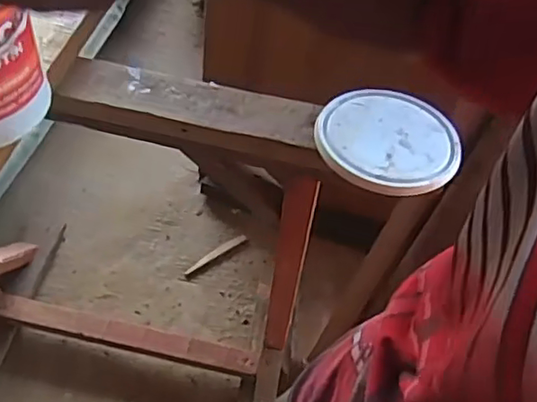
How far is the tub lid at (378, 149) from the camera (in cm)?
72.1
